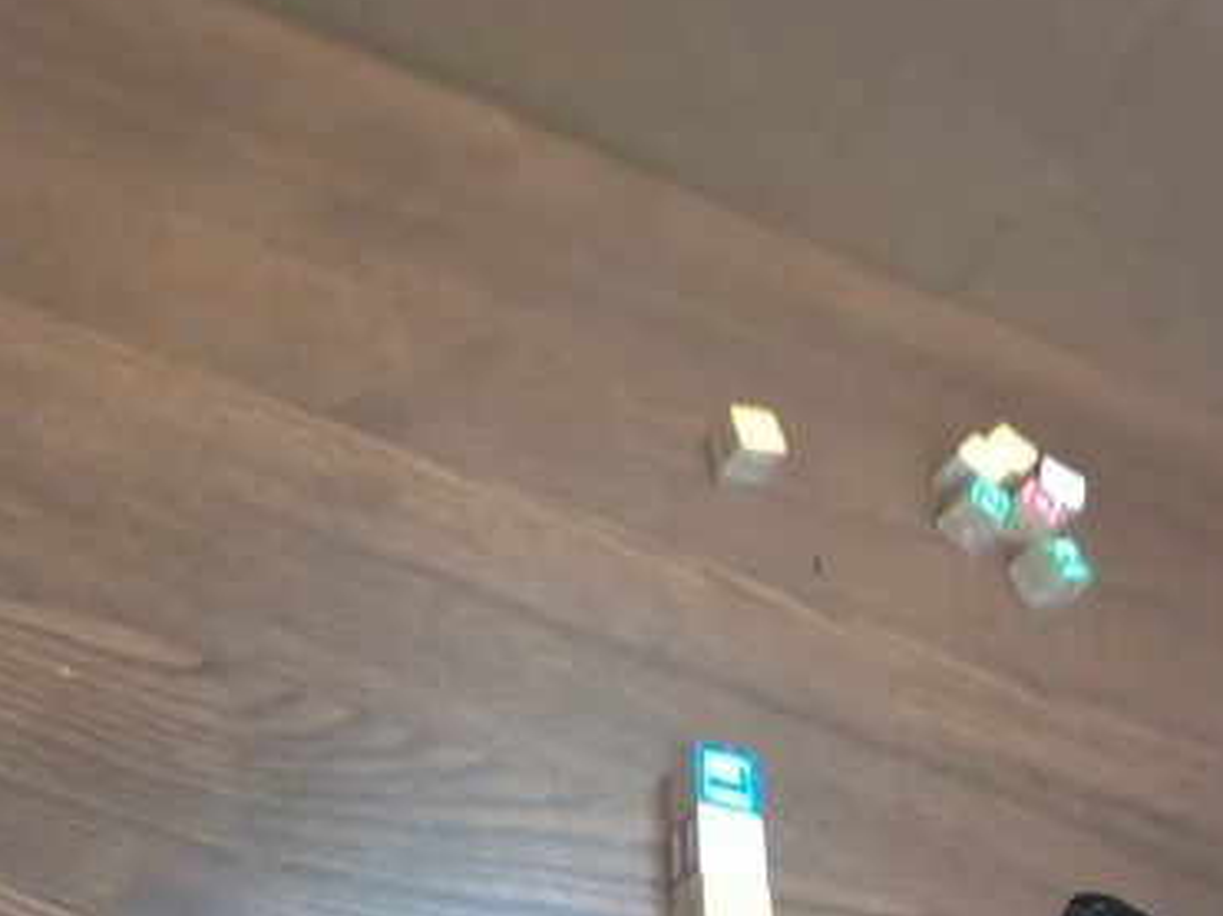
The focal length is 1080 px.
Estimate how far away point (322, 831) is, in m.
0.445
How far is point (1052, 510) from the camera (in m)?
0.673
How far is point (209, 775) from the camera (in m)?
0.445
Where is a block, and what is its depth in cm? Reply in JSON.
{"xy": [718, 795], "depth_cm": 47.9}
